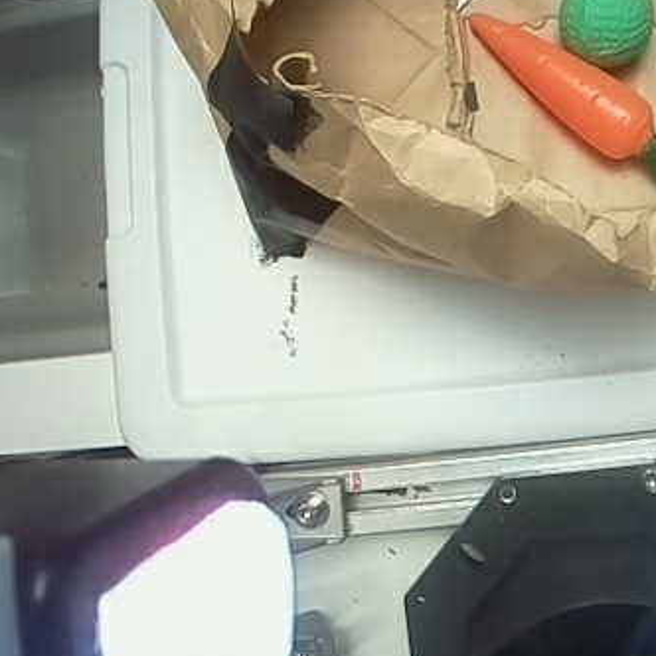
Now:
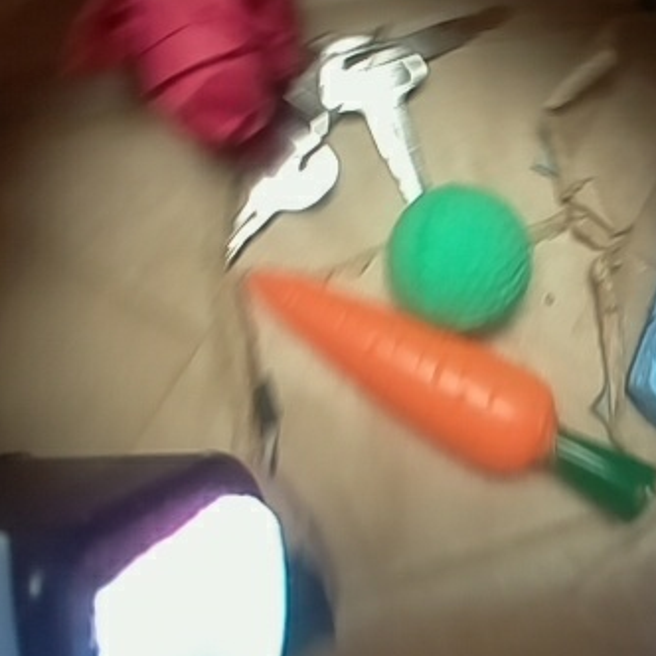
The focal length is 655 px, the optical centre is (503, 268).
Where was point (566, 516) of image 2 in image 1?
[649, 199]
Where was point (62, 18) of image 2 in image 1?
out of view
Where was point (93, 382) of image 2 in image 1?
[367, 68]
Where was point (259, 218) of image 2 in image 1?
out of view
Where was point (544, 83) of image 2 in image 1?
out of view
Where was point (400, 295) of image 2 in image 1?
[562, 36]
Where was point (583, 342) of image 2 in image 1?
out of view
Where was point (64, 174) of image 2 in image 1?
out of view
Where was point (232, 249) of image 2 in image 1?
out of view
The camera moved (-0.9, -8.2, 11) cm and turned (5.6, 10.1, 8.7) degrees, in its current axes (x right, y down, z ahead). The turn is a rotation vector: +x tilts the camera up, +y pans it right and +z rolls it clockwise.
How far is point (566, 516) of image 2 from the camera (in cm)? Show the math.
Match in image 1: (649, 199)
Lens distortion: small
With the camera's turn undone = (649, 199) rotated by (-5.6, -10.1, -8.7) degrees = (524, 252)
Parallax in y = 252 − 516 = -264 px
Pixels from centre = 252 − 268 = -16 px
Depth = (focal length × move down − pixels from centre × move ahead) ÷ parallax = (655 × (-8.2) − (-16) × 11) ÷ (-264) = (-5371 − (-176)) ÷ (-264) = -5195 ÷ (-264) = 19.7 cm
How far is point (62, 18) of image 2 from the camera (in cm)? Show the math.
Match in image 1: out of view, so can't triangulate
Depth ≈ 17.7 cm
